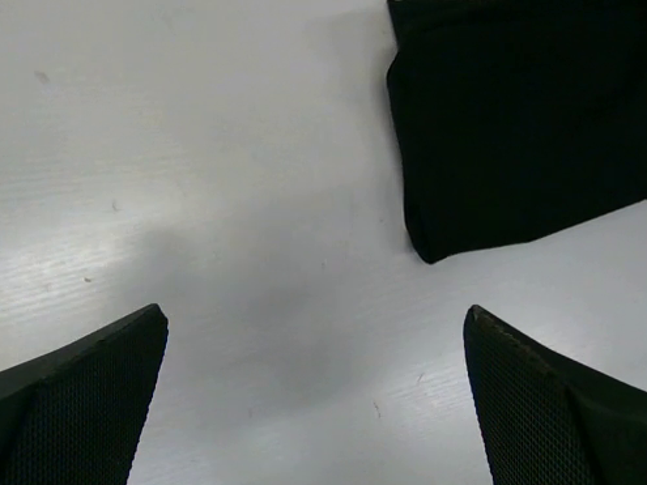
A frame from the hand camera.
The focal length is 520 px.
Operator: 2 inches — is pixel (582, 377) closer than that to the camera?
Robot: no
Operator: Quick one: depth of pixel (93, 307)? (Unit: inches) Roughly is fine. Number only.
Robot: 12
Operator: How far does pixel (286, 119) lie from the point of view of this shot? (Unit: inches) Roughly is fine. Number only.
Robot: 13
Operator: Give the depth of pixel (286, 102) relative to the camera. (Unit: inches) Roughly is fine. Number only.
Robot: 13
